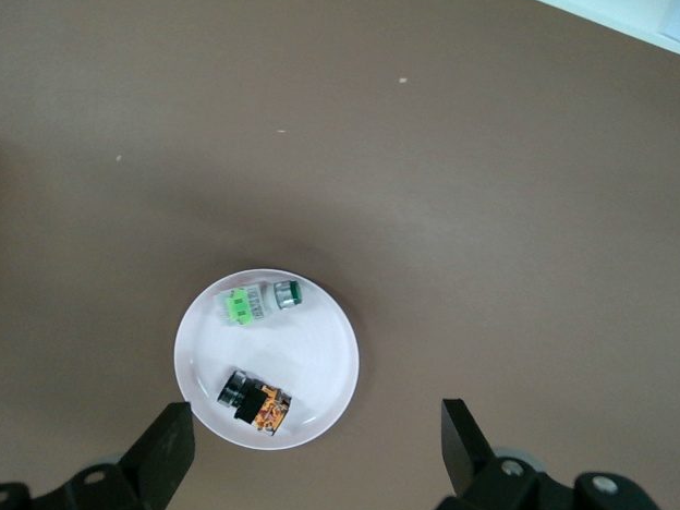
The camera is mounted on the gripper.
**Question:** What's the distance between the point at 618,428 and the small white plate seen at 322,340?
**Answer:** 31.9 cm

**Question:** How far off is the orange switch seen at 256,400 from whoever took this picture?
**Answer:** 41.0 cm

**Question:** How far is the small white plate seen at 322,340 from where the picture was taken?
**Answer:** 43.0 cm

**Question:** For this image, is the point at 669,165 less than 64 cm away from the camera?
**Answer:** Yes

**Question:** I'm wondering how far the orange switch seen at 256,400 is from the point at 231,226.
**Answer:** 17.4 cm

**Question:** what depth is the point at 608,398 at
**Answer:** 42.5 cm

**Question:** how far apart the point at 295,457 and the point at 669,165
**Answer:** 47.8 cm

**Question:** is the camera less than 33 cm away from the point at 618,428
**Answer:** No

